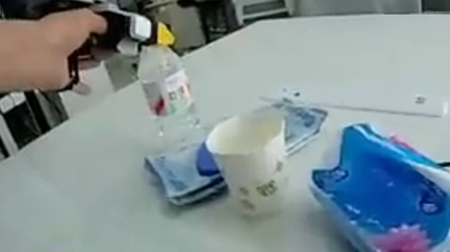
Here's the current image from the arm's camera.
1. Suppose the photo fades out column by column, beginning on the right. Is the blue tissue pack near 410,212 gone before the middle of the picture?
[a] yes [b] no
a
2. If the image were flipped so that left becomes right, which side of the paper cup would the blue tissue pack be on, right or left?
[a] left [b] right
a
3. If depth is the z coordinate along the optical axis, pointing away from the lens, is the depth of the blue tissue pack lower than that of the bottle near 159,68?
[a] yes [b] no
a
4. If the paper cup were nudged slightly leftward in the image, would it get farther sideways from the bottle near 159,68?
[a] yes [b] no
b
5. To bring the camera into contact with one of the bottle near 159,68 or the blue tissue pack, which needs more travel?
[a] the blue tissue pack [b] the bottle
b
